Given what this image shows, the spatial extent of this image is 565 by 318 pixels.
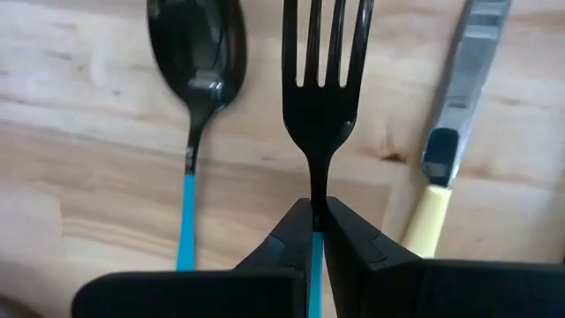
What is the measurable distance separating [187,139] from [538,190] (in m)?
0.162

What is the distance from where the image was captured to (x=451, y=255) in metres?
0.139

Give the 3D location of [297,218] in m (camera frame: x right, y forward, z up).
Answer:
(0.002, 0.084, -0.017)

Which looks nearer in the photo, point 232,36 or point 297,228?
point 297,228

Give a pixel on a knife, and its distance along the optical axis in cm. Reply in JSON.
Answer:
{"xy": [455, 115], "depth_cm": 12.0}

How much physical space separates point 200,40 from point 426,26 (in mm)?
90

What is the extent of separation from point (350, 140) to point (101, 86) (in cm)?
11.9

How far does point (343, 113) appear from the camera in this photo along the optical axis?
0.324 feet

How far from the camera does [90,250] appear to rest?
159 millimetres

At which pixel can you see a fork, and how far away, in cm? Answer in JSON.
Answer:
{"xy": [320, 113], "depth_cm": 9.9}

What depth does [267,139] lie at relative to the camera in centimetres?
13.3

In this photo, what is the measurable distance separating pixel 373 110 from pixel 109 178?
13.5cm

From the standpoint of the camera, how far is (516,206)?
0.130m

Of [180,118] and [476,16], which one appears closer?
[476,16]

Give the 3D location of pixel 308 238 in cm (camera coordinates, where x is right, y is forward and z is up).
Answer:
(0.5, 7.1, -1.9)

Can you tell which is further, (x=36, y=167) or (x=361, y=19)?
(x=36, y=167)

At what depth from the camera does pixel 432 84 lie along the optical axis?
12.0 cm

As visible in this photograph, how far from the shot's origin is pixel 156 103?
0.134 metres

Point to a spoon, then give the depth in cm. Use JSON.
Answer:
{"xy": [196, 53], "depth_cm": 11.0}

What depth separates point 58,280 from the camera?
0.166m
